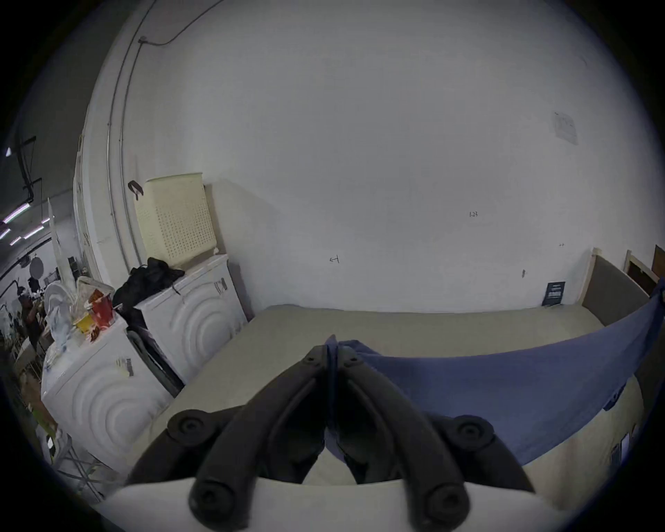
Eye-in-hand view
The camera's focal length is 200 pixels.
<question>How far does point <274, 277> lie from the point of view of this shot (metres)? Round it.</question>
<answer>1.09</answer>
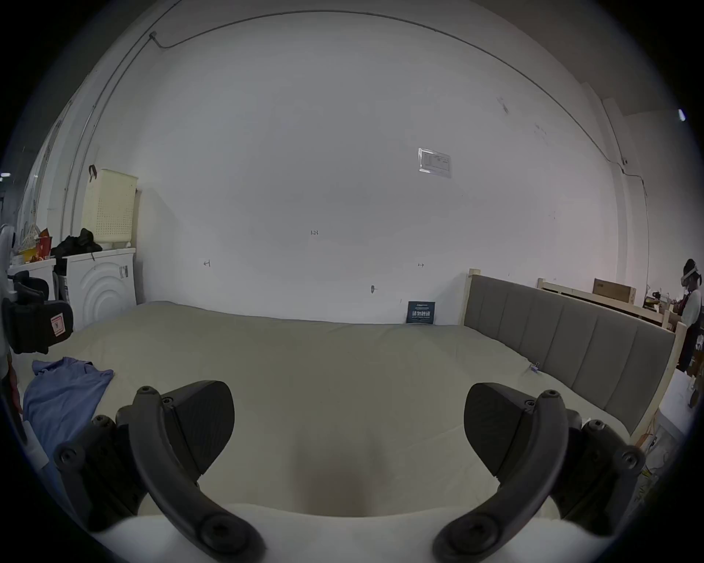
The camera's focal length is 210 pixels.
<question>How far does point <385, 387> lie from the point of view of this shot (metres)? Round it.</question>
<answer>0.54</answer>
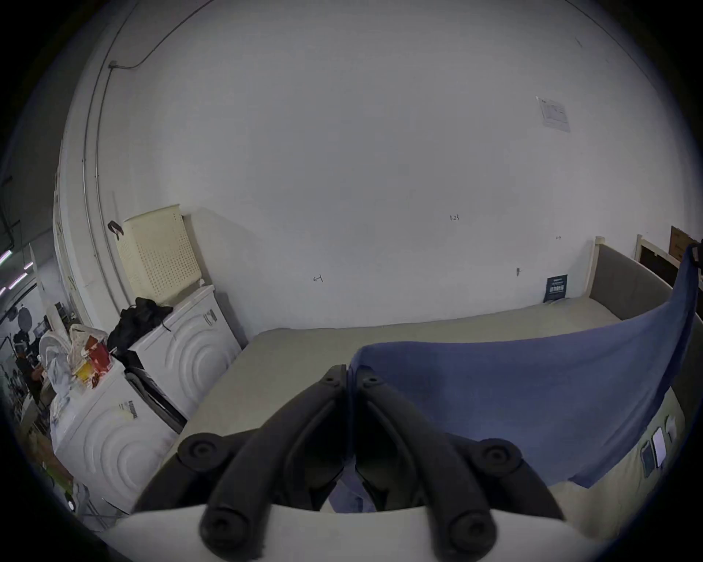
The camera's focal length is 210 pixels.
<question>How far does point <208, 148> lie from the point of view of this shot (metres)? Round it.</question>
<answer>0.77</answer>
